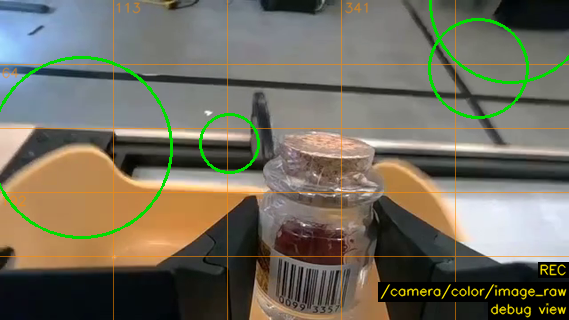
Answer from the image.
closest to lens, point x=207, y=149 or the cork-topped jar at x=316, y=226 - the cork-topped jar at x=316, y=226
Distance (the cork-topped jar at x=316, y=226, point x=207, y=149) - 18 cm
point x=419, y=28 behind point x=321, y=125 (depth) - 88 cm
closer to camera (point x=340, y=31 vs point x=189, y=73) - point x=189, y=73
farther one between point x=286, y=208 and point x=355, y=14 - point x=355, y=14
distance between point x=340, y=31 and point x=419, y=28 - 73 cm
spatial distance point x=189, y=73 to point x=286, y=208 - 188 cm
